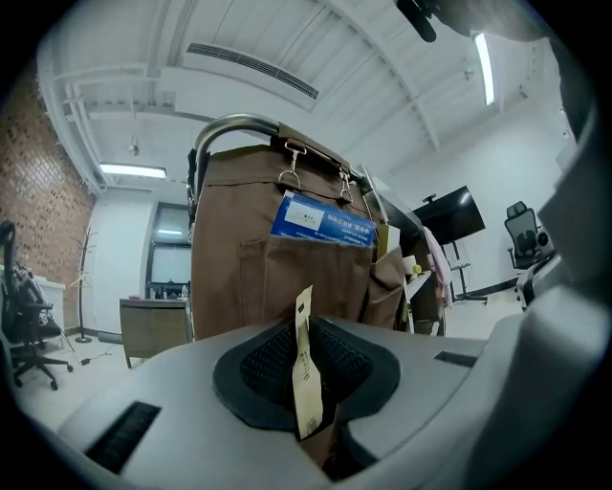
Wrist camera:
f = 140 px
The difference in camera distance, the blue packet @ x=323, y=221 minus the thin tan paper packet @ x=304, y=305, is 21 millimetres.
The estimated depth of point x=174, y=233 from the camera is 2348 millimetres.
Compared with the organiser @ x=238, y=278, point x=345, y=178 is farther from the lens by 102 millimetres.
